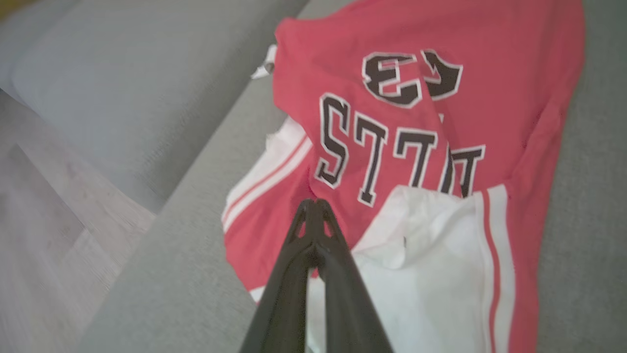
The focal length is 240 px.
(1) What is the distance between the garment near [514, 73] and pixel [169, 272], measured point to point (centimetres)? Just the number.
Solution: 34.5
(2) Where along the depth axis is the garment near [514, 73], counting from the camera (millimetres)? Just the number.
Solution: 186
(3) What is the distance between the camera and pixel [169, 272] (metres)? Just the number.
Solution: 0.222
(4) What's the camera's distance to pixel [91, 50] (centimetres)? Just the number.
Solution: 53.5
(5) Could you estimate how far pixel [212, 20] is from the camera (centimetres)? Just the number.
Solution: 43.7
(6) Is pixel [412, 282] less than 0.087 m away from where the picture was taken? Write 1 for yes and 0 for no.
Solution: 0
